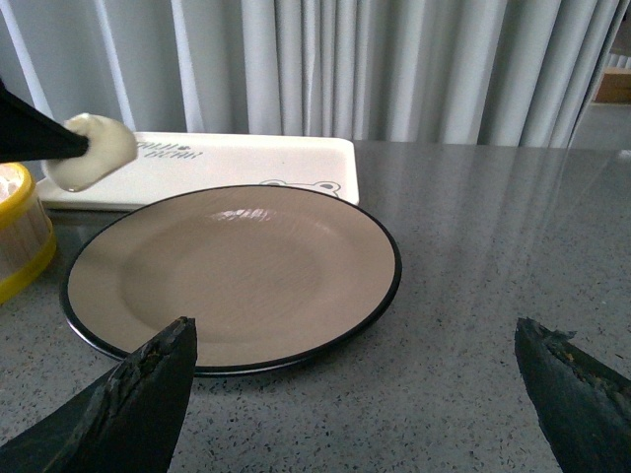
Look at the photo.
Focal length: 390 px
Q1. Would the plate @ (281, 271) come within reach after the fingertips travel 20 inches straight toward it?
A1. Yes.

Q2. Is the gripper to the right or left of the cream-white bun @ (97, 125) in the image?
A2. Right.

Q3. Would moving the gripper ahead by 4.4 inches carry its fingertips past the cream-white bun?
A3. No.

Q4. Where is the cream-white bun vertically in the frame compared to the plate @ (281, 271), up or down?
A4. Up.

